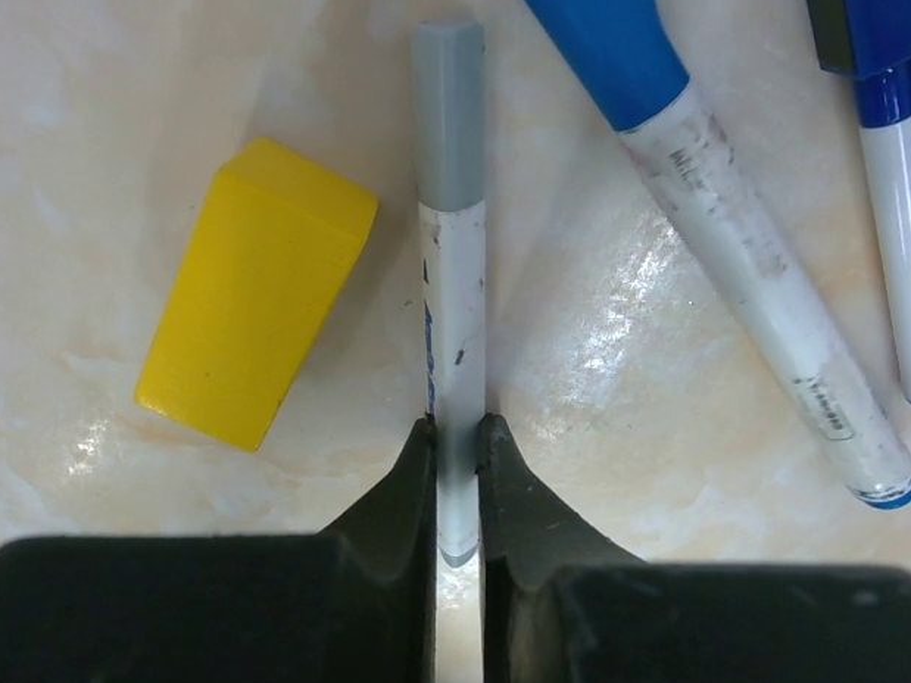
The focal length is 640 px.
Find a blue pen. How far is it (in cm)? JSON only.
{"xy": [871, 40], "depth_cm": 9.9}
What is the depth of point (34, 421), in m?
0.150
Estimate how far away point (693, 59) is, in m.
0.112
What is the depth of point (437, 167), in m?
0.111
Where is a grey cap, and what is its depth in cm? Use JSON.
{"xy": [446, 39], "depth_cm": 10.1}
